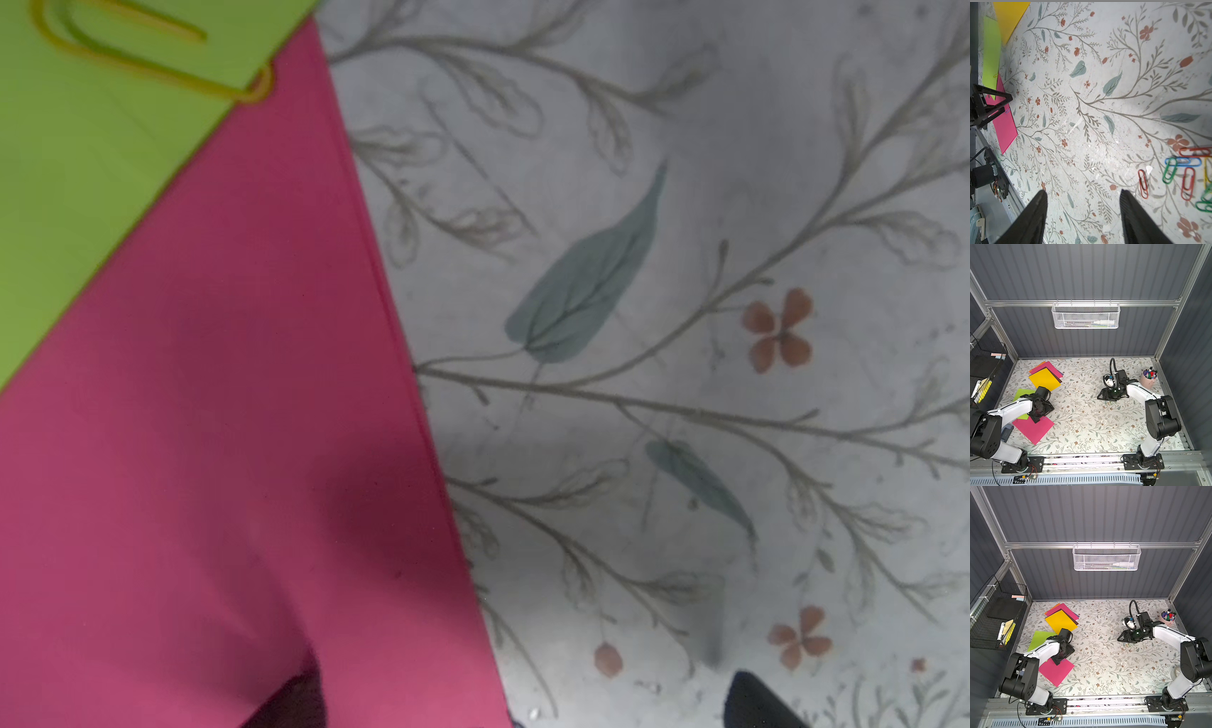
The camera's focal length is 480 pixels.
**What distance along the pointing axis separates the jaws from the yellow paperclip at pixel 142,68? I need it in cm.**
roughly 1.7 cm

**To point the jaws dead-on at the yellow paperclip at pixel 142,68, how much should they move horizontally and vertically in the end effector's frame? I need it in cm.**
5.2 cm to the left / 9.9 cm up

